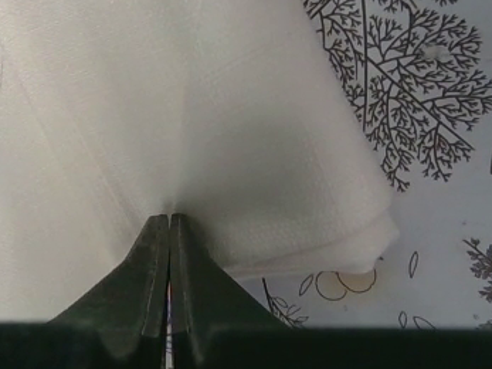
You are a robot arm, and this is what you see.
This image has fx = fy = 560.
Q: Tell me how far the end effector's fingertips are from the cloth located at (36,19). Use cm. Number only.
A: 6.6
